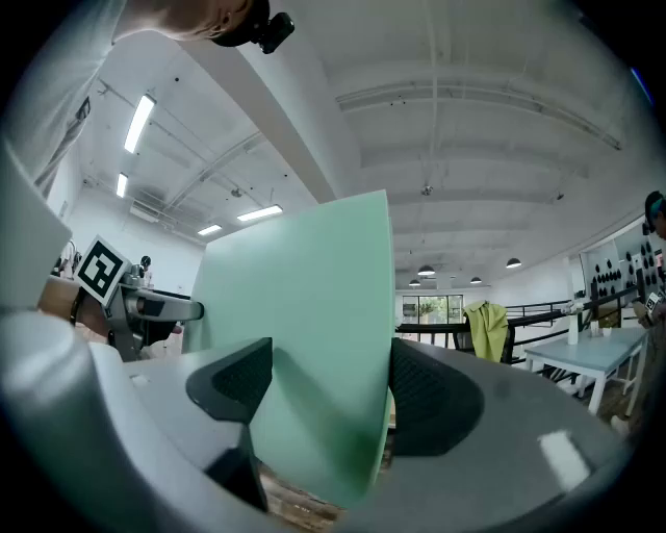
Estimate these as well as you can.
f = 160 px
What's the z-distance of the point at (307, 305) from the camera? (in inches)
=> 3.9 in
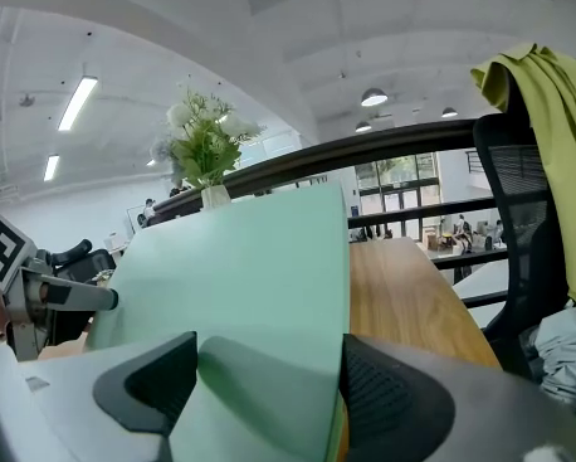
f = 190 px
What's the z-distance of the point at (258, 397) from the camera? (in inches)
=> 3.1 in
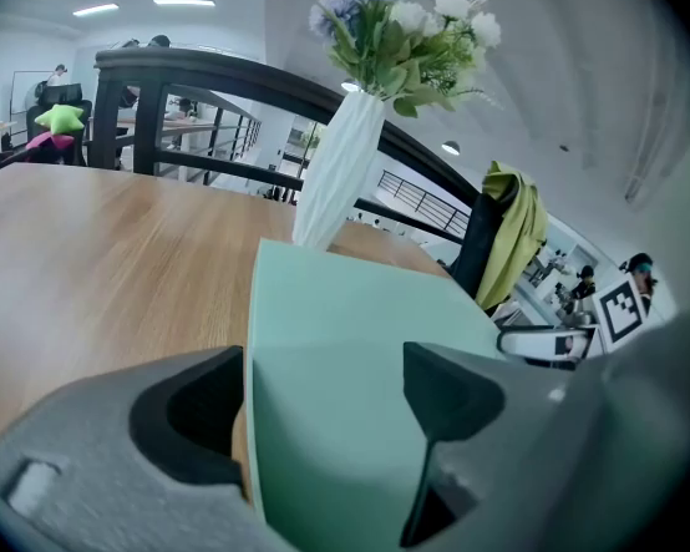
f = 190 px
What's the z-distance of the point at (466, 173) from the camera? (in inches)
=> 187.0 in
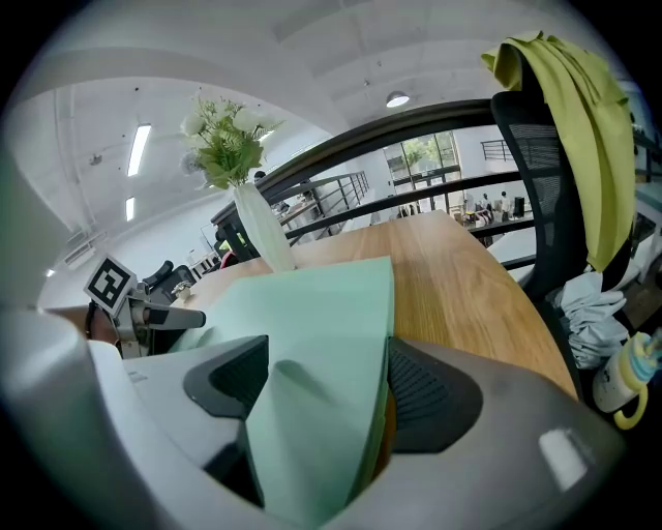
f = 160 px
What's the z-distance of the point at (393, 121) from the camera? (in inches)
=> 12.4 in
